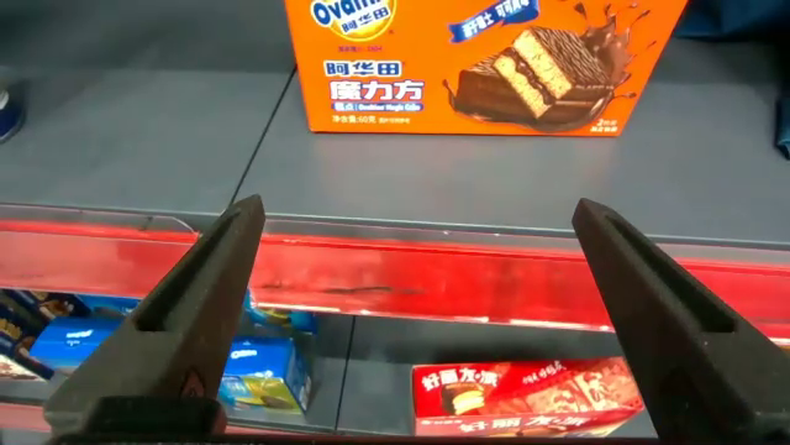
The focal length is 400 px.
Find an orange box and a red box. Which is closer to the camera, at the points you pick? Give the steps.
Orange box: at (470, 67), depth ≈ 20.1 cm
Red box: at (552, 397), depth ≈ 49.6 cm
Depths: 20.1 < 49.6
Closer to the camera: orange box
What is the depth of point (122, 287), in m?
0.210
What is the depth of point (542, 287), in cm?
18.9
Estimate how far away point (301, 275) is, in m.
0.198
